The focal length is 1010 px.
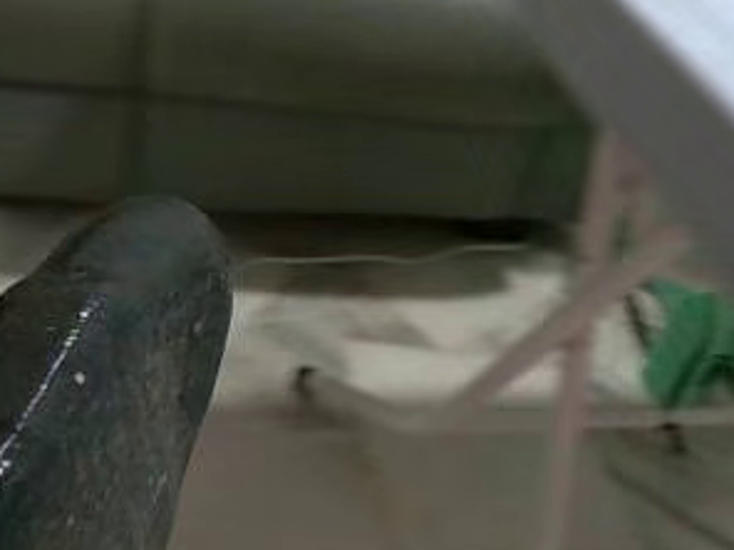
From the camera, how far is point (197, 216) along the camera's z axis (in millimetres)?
95

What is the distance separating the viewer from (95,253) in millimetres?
83

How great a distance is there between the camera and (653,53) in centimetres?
32.2

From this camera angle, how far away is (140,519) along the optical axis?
0.082 metres

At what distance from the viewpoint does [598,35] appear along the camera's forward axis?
0.358 metres

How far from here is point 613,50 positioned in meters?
0.348

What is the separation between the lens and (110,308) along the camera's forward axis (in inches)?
2.98

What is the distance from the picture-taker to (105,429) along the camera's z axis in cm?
7.2

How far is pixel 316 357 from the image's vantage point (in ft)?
3.851
